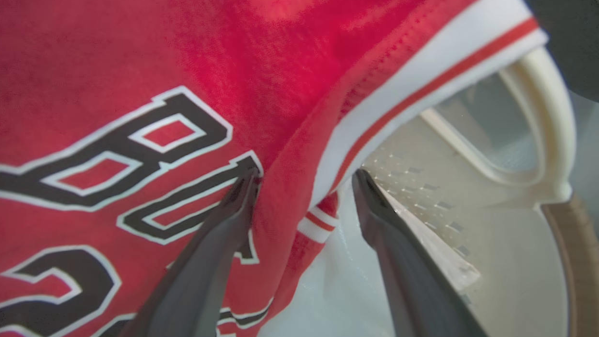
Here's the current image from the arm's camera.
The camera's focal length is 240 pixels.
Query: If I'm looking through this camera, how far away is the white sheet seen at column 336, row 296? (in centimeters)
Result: It's 15.1 centimeters away.
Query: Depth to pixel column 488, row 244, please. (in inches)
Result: 4.3 inches.
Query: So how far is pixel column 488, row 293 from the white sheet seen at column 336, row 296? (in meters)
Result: Straight line: 0.082 meters.
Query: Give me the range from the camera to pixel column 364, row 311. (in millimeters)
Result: Close to 148 millimeters.
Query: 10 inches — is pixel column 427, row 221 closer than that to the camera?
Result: yes
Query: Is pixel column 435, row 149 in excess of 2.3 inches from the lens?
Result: yes
